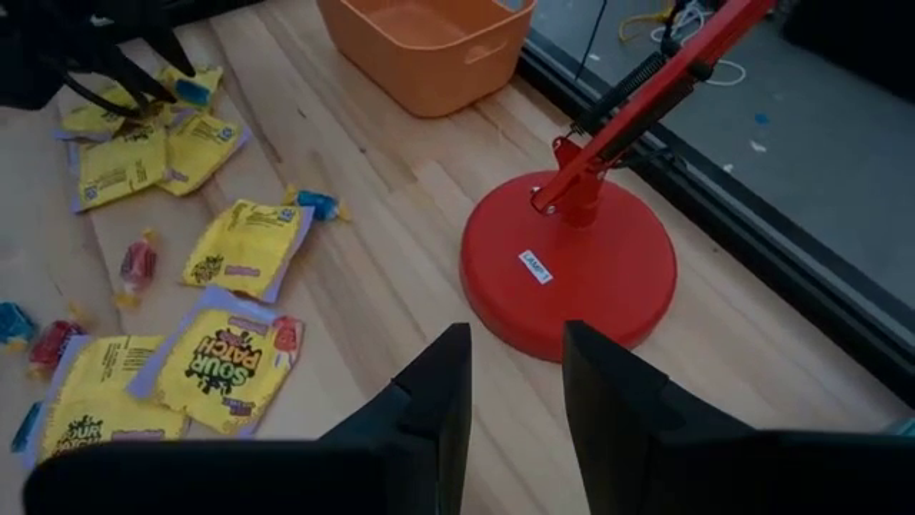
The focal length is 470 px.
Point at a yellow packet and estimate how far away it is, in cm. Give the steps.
Location: (208, 138)
Edges: (158, 185), (224, 121)
Apparent size = √((224 - 158)² + (185 - 121)²) = 92 px
Actual size ≈ 7.5 cm
Depth = focal length × actual size / apparent size = 470 × 7.5 / 92 = 38.3 cm
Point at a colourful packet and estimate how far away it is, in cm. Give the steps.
Location: (215, 374)
Edges: (193, 417), (241, 301)
Apparent size = √((241 - 193)² + (417 - 301)²) = 126 px
Actual size ≈ 7.3 cm
Depth = focal length × actual size / apparent size = 470 × 7.3 / 126 = 27.2 cm
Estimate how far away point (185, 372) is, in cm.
27.4
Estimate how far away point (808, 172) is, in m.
1.535
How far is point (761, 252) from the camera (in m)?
0.325
